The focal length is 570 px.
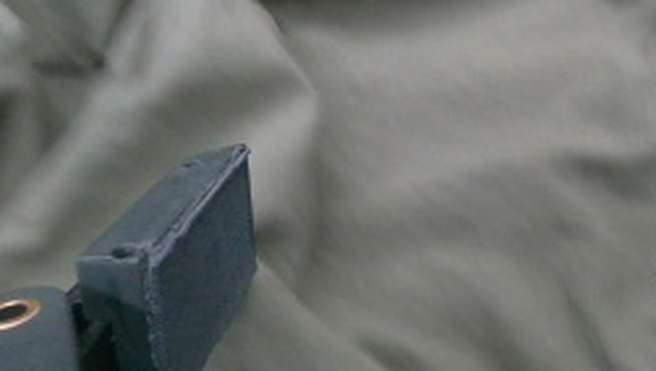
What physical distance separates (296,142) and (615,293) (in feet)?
0.34

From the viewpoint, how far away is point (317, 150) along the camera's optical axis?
18.1 centimetres

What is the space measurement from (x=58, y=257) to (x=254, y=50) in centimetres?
8.7

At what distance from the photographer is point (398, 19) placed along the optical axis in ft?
0.68

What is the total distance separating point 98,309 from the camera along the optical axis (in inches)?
2.81

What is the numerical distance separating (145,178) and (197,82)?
0.04m

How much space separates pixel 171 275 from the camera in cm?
7.4

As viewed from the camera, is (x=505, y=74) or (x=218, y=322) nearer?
(x=218, y=322)

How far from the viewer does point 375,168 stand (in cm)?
17.6

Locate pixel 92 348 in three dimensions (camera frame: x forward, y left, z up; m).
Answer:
(0.068, 0.026, -0.018)

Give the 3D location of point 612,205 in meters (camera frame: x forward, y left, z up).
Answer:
(0.159, -0.084, -0.006)

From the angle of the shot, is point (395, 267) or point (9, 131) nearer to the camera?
point (395, 267)

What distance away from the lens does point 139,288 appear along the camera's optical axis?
0.07 metres

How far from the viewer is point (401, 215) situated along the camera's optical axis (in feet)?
0.54

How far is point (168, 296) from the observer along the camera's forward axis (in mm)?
74

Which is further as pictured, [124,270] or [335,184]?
[335,184]
